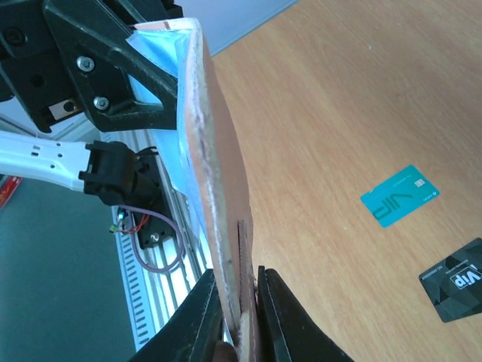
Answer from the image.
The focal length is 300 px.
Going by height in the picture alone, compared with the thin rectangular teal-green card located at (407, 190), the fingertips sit lower.
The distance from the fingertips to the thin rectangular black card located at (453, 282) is 36.3 cm.
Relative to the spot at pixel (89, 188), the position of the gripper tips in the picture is lower.
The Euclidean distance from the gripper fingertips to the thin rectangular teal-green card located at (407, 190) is 38.0 cm.
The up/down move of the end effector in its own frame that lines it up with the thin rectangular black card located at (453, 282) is 18.7 cm down.
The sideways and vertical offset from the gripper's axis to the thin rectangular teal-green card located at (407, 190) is 22.6 cm to the right and 11.6 cm down.
